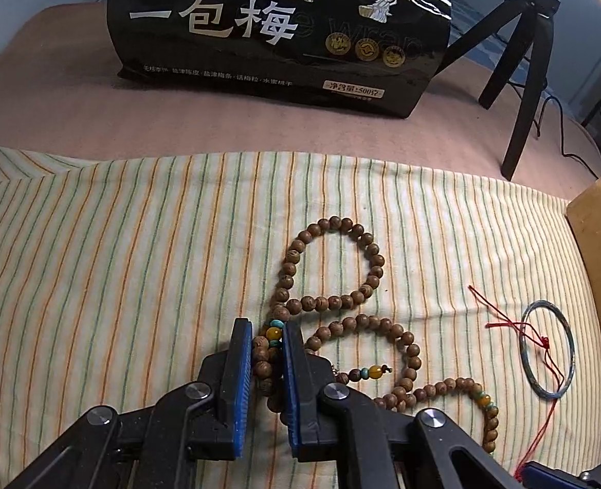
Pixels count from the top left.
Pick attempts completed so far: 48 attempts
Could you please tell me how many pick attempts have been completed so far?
So far, 48 pick attempts have been completed.

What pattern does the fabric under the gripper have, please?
Thin green and orange stripes

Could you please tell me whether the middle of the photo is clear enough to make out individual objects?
Yes, the middle of the photo is clear enough to make out individual objects.

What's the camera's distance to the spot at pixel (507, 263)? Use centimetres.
17.8

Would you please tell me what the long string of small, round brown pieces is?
It is a string of brown beads with a few colourful ones among them.

